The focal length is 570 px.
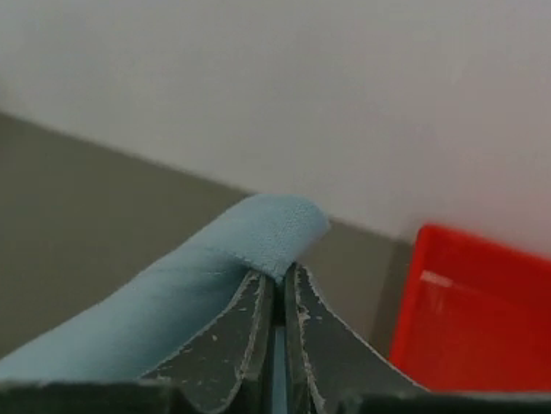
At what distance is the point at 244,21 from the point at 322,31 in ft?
0.280

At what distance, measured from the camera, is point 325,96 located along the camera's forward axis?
63.0cm

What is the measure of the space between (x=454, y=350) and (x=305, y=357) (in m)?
0.606

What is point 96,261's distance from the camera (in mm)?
679

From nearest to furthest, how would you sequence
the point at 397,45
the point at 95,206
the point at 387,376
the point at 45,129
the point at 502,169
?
the point at 387,376 → the point at 397,45 → the point at 502,169 → the point at 95,206 → the point at 45,129

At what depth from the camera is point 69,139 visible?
809mm

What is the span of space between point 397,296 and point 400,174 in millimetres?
148

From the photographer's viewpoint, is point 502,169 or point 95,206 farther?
point 95,206

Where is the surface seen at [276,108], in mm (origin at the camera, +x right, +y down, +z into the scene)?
(1, -114, 663)

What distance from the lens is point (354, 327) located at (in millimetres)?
653

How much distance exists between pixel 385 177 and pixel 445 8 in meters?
0.222

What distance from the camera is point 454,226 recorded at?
0.700 meters

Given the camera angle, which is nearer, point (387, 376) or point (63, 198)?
point (387, 376)

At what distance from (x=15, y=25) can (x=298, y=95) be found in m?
0.364

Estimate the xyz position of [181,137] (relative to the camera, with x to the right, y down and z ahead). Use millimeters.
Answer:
(-121, -90, 745)

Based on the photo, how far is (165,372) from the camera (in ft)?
0.268

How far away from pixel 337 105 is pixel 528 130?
20.2 cm

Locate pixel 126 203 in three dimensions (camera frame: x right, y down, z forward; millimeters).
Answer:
(-192, -5, 743)

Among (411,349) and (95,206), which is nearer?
(411,349)

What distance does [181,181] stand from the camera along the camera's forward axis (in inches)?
30.61

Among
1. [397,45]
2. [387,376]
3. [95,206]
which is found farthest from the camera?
[95,206]

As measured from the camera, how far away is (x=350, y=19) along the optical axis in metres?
0.557

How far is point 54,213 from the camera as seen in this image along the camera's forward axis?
0.721m
